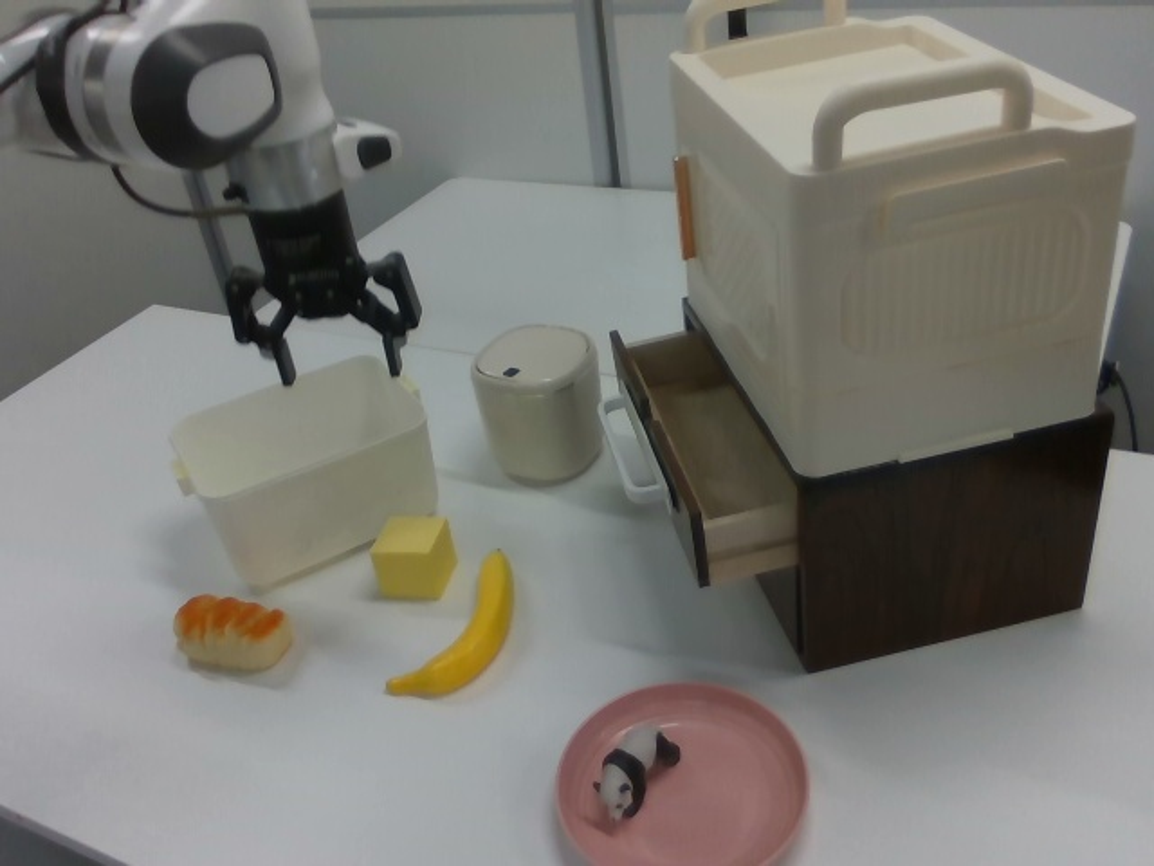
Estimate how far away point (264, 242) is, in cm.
83.3
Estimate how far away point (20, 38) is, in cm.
71.8
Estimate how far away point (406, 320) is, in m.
0.889
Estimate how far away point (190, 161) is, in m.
0.707
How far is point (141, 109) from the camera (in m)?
0.674
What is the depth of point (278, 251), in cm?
83.0
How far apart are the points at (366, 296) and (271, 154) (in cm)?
15.8
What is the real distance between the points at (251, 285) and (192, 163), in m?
0.180
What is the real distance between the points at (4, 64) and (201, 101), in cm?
13.8
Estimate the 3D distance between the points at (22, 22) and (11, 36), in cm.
1.7
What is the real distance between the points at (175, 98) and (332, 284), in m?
0.219
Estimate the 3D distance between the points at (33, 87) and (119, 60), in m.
0.082
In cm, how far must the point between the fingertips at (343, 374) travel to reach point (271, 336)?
6.9
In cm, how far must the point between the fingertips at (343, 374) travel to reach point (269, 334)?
7.1
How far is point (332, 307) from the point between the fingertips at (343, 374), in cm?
7.1
